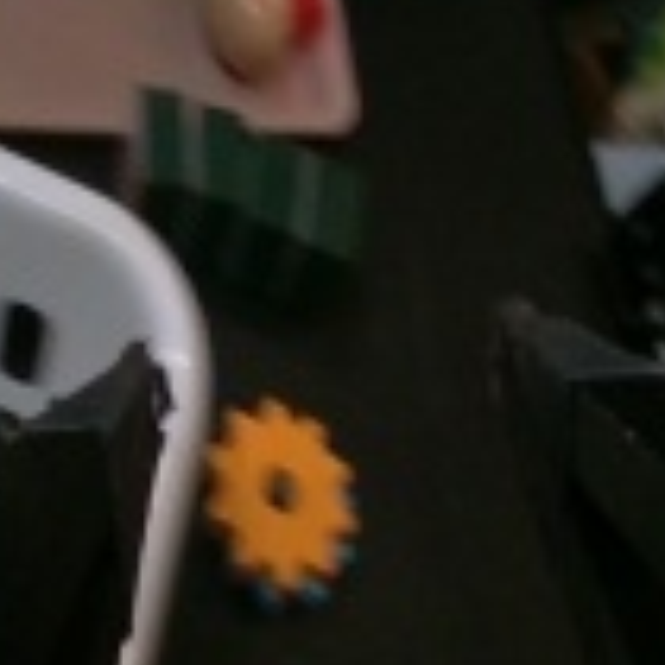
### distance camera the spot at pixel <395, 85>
approximately 44.5 cm

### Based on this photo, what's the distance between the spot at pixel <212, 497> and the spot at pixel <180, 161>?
approximately 9.1 cm

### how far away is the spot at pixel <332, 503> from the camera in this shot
approximately 34.0 cm

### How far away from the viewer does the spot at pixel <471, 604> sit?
approximately 35.4 cm

